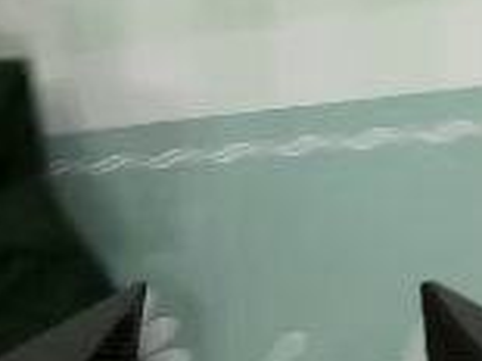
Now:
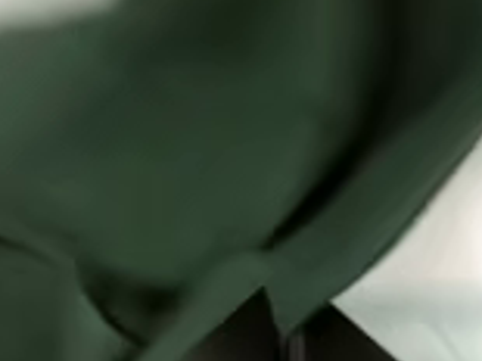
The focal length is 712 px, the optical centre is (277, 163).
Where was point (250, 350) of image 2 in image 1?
on the gripper
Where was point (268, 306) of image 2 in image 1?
on the gripper
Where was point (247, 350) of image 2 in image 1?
on the gripper
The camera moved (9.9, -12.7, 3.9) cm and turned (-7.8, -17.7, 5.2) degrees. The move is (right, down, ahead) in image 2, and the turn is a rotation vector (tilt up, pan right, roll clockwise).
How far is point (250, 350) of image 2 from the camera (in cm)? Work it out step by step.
Match in image 1: it moves with the camera, so can't triangulate
Depth ≈ 14.8 cm
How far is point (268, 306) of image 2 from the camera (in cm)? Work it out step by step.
Match in image 1: it moves with the camera, so can't triangulate
Depth ≈ 17.6 cm
